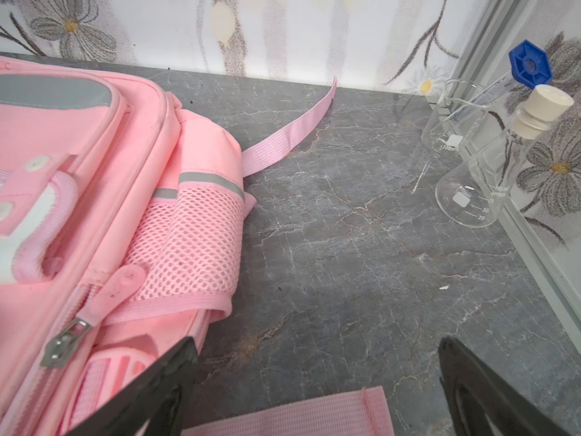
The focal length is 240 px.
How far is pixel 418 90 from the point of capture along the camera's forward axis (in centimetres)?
38.3

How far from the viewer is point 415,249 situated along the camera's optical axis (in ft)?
0.687

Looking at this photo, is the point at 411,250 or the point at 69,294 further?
the point at 411,250

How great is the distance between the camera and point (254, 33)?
1.206 ft

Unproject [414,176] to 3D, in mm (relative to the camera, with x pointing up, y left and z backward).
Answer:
(44, -141, -264)

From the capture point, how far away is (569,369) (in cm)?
15.5

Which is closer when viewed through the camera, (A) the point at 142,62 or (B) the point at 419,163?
(B) the point at 419,163

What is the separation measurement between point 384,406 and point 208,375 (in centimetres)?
10.6

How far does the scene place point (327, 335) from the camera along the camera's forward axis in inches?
6.60

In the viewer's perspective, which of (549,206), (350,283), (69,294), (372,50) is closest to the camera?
(69,294)

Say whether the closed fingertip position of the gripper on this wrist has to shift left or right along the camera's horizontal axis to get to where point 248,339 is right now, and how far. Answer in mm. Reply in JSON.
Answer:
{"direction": "left", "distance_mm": 37}

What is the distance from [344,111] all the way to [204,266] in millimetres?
284

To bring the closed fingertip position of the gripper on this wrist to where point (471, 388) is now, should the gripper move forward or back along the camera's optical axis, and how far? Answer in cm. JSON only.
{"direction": "back", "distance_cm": 2.2}

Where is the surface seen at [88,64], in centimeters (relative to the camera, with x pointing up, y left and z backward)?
(21.3, 29.8, -39.1)

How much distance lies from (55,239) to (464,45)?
537 millimetres

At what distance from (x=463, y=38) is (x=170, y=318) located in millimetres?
514

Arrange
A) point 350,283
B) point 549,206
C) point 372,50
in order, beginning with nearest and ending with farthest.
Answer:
point 350,283 → point 549,206 → point 372,50

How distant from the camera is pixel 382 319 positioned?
0.572ft

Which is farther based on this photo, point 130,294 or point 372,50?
point 372,50

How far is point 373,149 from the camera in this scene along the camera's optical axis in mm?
289

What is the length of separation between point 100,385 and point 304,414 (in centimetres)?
10.0

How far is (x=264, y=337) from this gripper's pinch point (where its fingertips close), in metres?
0.080

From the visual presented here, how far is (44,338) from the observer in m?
0.117

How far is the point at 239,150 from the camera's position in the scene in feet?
0.717

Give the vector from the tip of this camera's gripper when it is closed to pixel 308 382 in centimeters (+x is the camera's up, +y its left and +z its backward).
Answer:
(-4.5, -0.2, -5.6)

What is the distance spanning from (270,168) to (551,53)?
14.57 inches

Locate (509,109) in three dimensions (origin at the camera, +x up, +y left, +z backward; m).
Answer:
(0.144, -0.313, -0.318)
